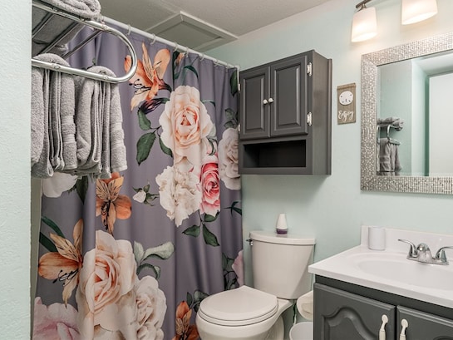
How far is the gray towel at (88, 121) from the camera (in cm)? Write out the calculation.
Opposite edges: (88, 79), (88, 173)
Real size ≈ 25.2 cm
Size in pixels = 173 − 79 = 94 px
Focal length ≈ 310 px
Distance from the camera = focal length × real size ÷ size in pixels = 310 × 25.2 ÷ 94 = 83.1 cm
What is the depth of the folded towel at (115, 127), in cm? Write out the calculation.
Opposite edges: (114, 74), (119, 172)
Real size ≈ 28.2 cm
Size in pixels = √((119 − 114)² + (172 − 74)²) = 98 px
Distance from the camera = focal length × real size ÷ size in pixels = 310 × 28.2 ÷ 98 = 89.2 cm
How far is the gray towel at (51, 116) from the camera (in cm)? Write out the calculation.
Opposite edges: (51, 53), (51, 176)
Real size ≈ 30.1 cm
Size in pixels = 176 − 53 = 123 px
Distance from the camera = focal length × real size ÷ size in pixels = 310 × 30.1 ÷ 123 = 75.9 cm
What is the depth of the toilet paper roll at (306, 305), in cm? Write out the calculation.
Opposite edges: (310, 290), (309, 320)
Real size ≈ 16.0 cm
Size in pixels = √((310 − 309)² + (320 − 290)²) = 30 px
Distance from the camera = focal length × real size ÷ size in pixels = 310 × 16.0 ÷ 30 = 165.3 cm
